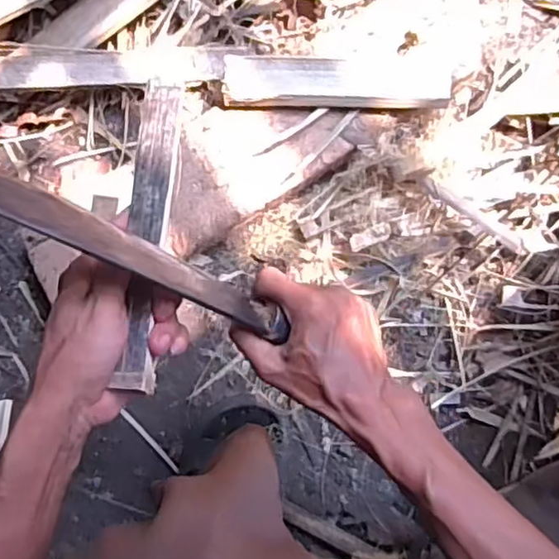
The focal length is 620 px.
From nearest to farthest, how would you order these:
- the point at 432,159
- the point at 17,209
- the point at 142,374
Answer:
the point at 17,209, the point at 142,374, the point at 432,159

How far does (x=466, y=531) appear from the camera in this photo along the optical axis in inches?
15.18

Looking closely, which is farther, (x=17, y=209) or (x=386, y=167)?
(x=386, y=167)

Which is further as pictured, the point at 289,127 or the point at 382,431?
the point at 289,127

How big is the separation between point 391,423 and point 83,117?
1.649 ft

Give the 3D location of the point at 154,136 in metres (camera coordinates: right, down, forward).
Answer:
(-0.089, -0.101, 0.440)

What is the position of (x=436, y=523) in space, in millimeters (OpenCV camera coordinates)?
(97, 152, 396)

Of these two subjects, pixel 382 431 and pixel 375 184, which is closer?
pixel 382 431

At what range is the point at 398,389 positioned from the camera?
1.404ft

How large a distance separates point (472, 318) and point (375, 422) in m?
0.317

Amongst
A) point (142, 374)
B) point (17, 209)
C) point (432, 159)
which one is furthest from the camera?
point (432, 159)

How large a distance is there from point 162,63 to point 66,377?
43.6 centimetres

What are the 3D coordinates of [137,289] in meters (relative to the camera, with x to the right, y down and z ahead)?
(-0.093, 0.007, 0.408)

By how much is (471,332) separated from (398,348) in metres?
0.080

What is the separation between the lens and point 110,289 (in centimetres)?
39.7

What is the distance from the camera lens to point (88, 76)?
2.214 feet

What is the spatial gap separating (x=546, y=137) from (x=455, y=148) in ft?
0.312

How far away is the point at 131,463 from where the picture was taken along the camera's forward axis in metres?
0.704

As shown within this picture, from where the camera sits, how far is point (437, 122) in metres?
0.655

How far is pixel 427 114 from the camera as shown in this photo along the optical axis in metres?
0.645

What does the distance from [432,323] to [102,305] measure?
415 mm

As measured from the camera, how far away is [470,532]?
0.385 meters

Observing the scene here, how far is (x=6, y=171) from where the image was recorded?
2.344 ft
